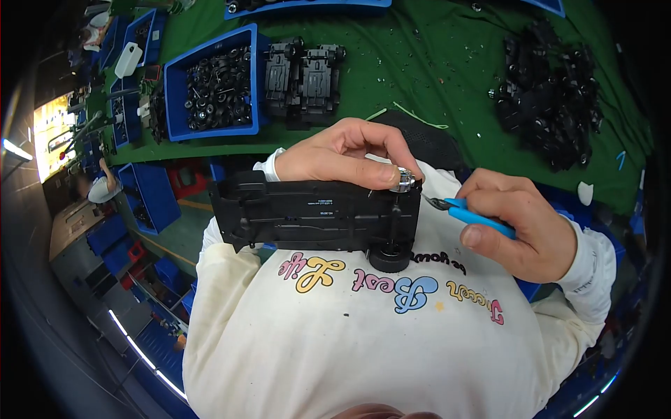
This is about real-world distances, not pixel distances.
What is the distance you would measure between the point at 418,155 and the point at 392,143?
0.202 meters

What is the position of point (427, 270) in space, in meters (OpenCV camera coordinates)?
(0.090, 0.061, 0.181)

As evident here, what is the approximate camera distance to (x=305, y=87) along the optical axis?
0.501 metres

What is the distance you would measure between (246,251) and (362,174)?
229mm

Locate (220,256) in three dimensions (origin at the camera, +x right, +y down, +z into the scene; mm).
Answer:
(-148, 68, 255)

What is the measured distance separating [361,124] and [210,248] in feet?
0.835

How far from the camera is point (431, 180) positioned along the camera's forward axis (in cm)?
31.9

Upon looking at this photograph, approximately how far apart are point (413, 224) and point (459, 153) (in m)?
0.239

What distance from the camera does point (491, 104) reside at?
1.371ft

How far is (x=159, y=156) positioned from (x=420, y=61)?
1.314 meters

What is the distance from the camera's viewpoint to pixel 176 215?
5.035 feet

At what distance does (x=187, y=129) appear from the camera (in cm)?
72.0

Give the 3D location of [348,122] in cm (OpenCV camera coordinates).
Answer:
(1.5, -7.5, 18.6)

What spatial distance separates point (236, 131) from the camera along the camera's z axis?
56.6cm

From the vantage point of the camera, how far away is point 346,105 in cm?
54.9

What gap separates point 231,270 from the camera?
9.94 inches

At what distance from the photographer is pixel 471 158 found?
501 millimetres
